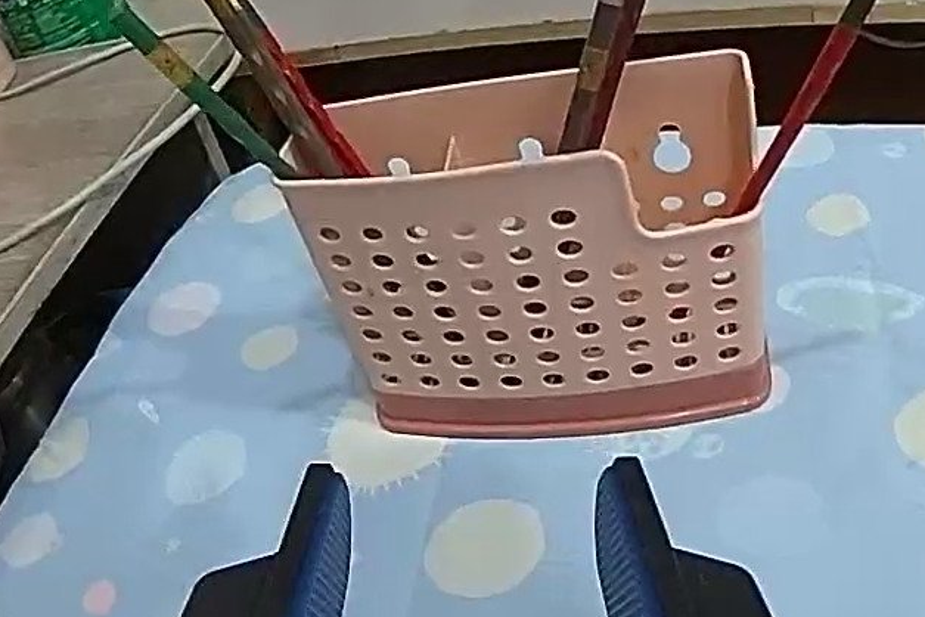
Am I right that the pink utensil basket is wider than 10 cm? Answer in JSON.
=> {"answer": true}
How far back from the lens is the red chopstick at (838,45)? Answer in centimetres. Answer in JSON.
=> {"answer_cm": 29}
